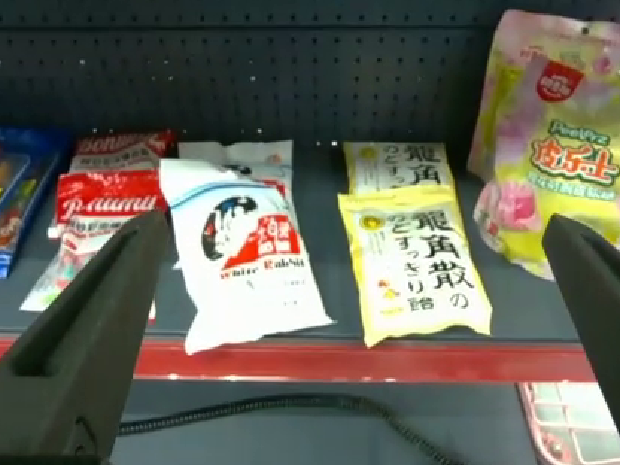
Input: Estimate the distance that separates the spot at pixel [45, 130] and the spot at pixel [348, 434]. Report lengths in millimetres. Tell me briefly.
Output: 582mm
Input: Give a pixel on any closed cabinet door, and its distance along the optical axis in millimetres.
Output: I'd need a view that shows the closed cabinet door, and this one doesn't.
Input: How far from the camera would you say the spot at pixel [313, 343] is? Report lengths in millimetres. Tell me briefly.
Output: Around 427mm.
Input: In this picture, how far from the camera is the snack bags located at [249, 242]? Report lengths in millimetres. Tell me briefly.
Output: About 449mm from the camera.
